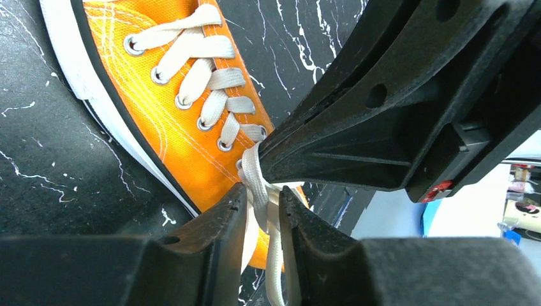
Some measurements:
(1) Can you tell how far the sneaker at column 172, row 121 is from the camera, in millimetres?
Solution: 144 millimetres
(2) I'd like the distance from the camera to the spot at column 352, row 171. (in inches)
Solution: 5.7 inches
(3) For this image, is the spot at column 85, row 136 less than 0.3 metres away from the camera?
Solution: yes
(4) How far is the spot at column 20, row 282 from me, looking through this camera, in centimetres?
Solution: 3.0 centimetres
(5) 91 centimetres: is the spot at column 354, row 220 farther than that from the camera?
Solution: no
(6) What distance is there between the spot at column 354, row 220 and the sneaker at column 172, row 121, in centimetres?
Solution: 35.6 centimetres
